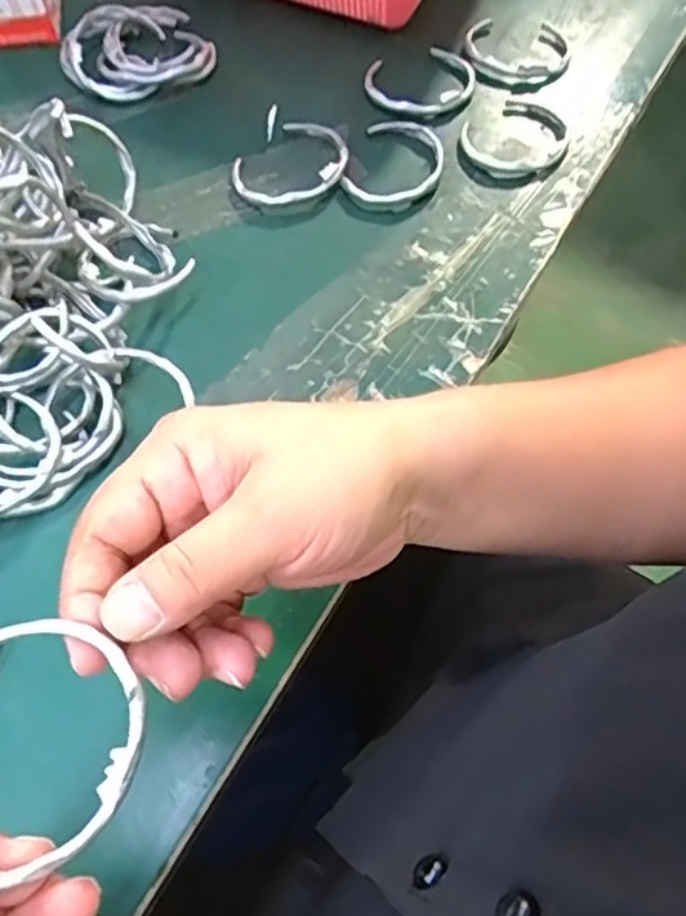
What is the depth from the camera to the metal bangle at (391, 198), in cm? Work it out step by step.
Edge pixels: (340, 180), (439, 180)
True size across the line of sight: about 5.6 cm
Size in the image = 439 - 340 = 99 px
Focal length: about 740 px
Distance = focal length * true size / size in the image = 740 * 5.6 / 99 = 41.9 cm
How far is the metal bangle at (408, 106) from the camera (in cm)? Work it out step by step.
Edge pixels: (365, 94), (474, 70)
True size across the line of sight: about 6.7 cm
Size in the image = sqrt((474 - 365)^2 + (94 - 70)^2) = 112 px
Distance = focal length * true size / size in the image = 740 * 6.7 / 112 = 44.3 cm
